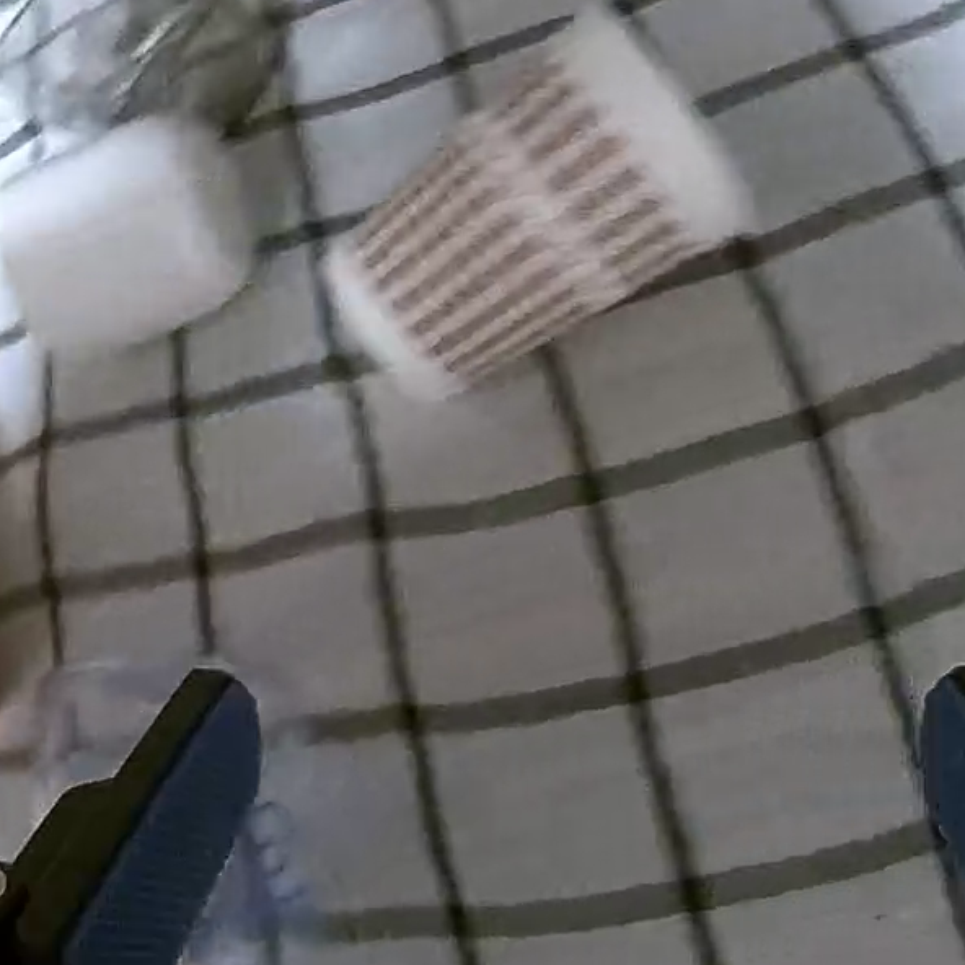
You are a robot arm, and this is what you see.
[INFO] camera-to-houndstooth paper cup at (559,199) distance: 23 centimeters.
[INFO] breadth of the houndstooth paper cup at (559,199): 6 centimeters.
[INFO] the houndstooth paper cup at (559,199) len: 10 centimeters.
